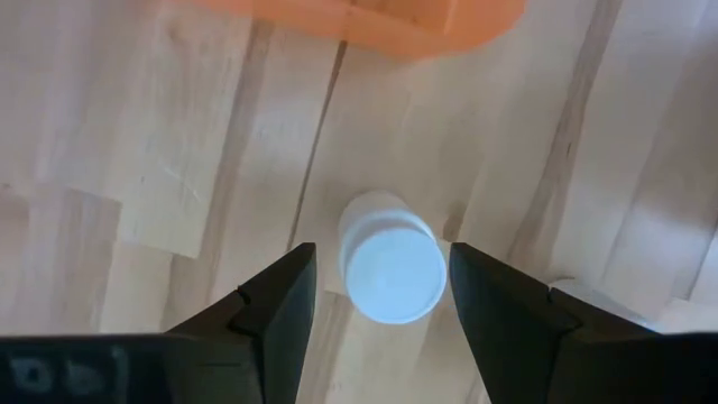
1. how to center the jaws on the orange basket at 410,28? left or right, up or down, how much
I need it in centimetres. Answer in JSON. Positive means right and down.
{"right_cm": 1.6, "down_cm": -7.2}
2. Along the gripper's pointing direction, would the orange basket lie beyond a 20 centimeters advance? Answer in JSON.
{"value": false}
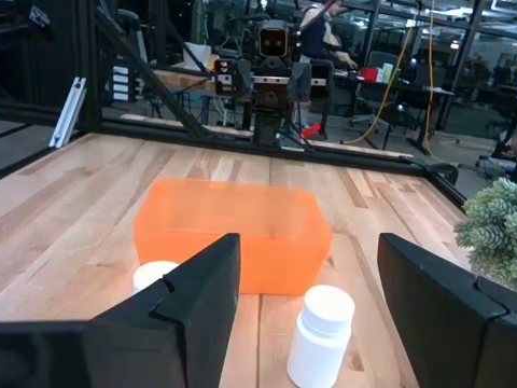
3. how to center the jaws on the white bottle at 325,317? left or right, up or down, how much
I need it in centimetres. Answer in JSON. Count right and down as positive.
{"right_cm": 1.7, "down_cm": 10.1}
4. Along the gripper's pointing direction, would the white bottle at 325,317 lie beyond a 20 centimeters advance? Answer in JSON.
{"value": false}
